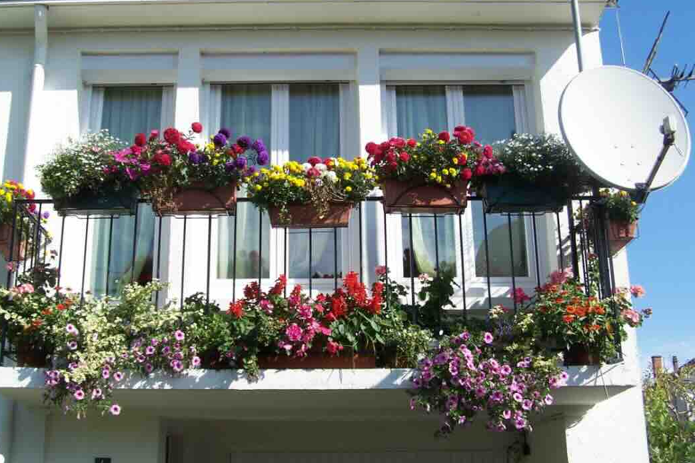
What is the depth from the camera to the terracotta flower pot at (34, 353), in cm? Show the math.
Opposite edges: (15, 354), (48, 354)
True size across the view ≈ 24.8 cm
Size in the image = 48 - 15 = 33 px
Focal length ≈ 850 px
Distance = focal length * true size / size in the image = 850 * 24.8 / 33 = 638.8 cm
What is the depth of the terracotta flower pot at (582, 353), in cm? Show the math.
Opposite edges: (563, 355), (599, 355)
True size across the view ≈ 25.8 cm
Size in the image = 599 - 563 = 36 px
Distance = focal length * true size / size in the image = 850 * 25.8 / 36 = 609.2 cm
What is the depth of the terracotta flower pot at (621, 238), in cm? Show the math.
Opposite edges: (613, 220), (613, 255)
True size across the view ≈ 28.4 cm
Size in the image = 255 - 220 = 35 px
Distance = focal length * true size / size in the image = 850 * 28.4 / 35 = 689.7 cm
